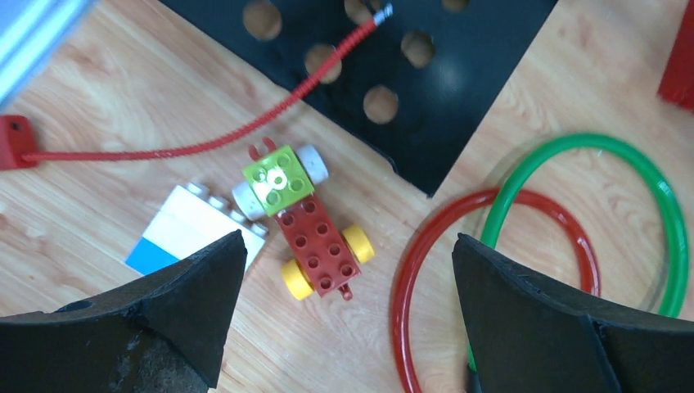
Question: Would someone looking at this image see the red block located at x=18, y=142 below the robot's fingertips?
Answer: No.

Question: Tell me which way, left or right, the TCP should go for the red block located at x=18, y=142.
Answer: Left.

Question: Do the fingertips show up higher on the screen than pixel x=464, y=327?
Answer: Yes.

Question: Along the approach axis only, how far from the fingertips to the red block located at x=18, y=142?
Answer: 8.1 centimetres.

